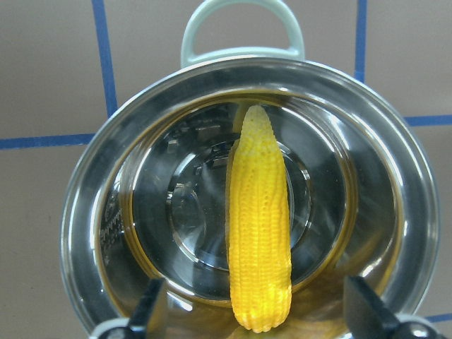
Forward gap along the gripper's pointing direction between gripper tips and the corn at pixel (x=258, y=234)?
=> 8.3 cm
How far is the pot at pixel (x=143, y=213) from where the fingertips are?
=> 15.1 cm
